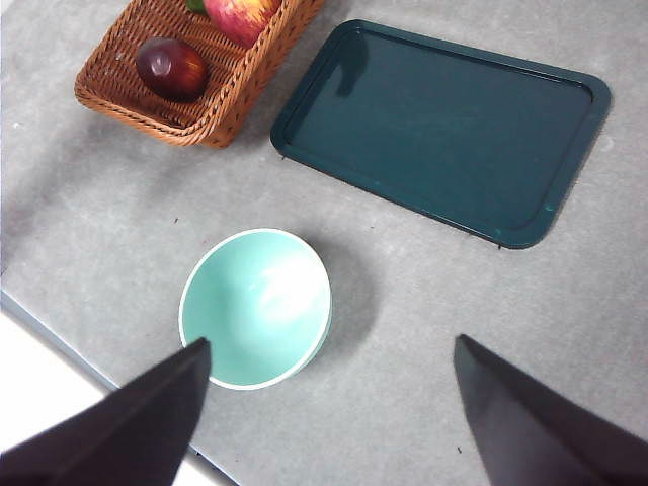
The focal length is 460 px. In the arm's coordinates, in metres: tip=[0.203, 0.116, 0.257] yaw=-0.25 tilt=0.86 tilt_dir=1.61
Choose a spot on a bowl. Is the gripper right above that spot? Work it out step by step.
Bowl: pixel (255, 307)
Spot straight below the gripper: (434, 418)
Error right in the picture ≈ -0.143 m
Error up in the picture ≈ 0.090 m
Picture right, in the arm's axes = (cos(yaw), sin(yaw)) = (cos(-0.25), sin(-0.25)) = (0.969, -0.247)
Picture up, in the arm's axes = (-sin(yaw), cos(yaw)) = (0.247, 0.969)
Move = error right * picture right + error up * picture up = -0.143 * (0.969, -0.247) + 0.090 * (0.247, 0.969) = (-0.116, 0.123) m
Goal = tip + move = (0.203, 0.116) + (-0.116, 0.123) = (0.087, 0.239) m
Distance to move = sqrt((-0.116)^2 + 0.123^2) = 0.169 m
Lined up (within 0.02 m)? 0.169 >= 0.02, so no
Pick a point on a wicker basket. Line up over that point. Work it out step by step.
Wicker basket: pixel (218, 106)
Spot straight below the gripper: (434, 418)
Error right in the picture ≈ -0.158 m
Error up in the picture ≈ 0.254 m
Picture right, in the arm's axes = (cos(yaw), sin(yaw)) = (cos(-0.25), sin(-0.25)) = (0.969, -0.247)
Picture up, in the arm's axes = (-sin(yaw), cos(yaw)) = (0.247, 0.969)
Move = error right * picture right + error up * picture up = -0.158 * (0.969, -0.247) + 0.254 * (0.247, 0.969) = (-0.090, 0.285) m
Goal = tip + move = (0.203, 0.116) + (-0.090, 0.285) = (0.113, 0.401) m
Distance to move = sqrt((-0.090)^2 + 0.285^2) = 0.299 m
Lined up before the move (within 0.02 m)? 0.299 >= 0.02, so no
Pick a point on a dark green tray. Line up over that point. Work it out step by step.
Dark green tray: pixel (440, 126)
Spot straight below the gripper: (434, 418)
Error right in the picture ≈ 0.028 m
Error up in the picture ≈ 0.239 m
Picture right, in the arm's axes = (cos(yaw), sin(yaw)) = (cos(-0.25), sin(-0.25)) = (0.969, -0.247)
Picture up, in the arm's axes = (-sin(yaw), cos(yaw)) = (0.247, 0.969)
Move = error right * picture right + error up * picture up = 0.028 * (0.969, -0.247) + 0.239 * (0.247, 0.969) = (0.086, 0.225) m
Goal = tip + move = (0.203, 0.116) + (0.086, 0.225) = (0.289, 0.341) m
Distance to move = sqrt(0.086^2 + 0.225^2) = 0.241 m
Lined up before the move (within 0.02 m)? 0.241 >= 0.02, so no
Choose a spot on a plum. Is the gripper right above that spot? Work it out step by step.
Plum: pixel (173, 69)
Spot straight below the gripper: (434, 418)
Error right in the picture ≈ -0.217 m
Error up in the picture ≈ 0.319 m
Picture right, in the arm's axes = (cos(yaw), sin(yaw)) = (cos(-0.25), sin(-0.25)) = (0.969, -0.247)
Picture up, in the arm's axes = (-sin(yaw), cos(yaw)) = (0.247, 0.969)
Move = error right * picture right + error up * picture up = -0.217 * (0.969, -0.247) + 0.319 * (0.247, 0.969) = (-0.131, 0.363) m
Goal = tip + move = (0.203, 0.116) + (-0.131, 0.363) = (0.072, 0.479) m
Distance to move = sqrt((-0.131)^2 + 0.363^2) = 0.386 m
Lined up (within 0.02 m)? 0.386 >= 0.02, so no
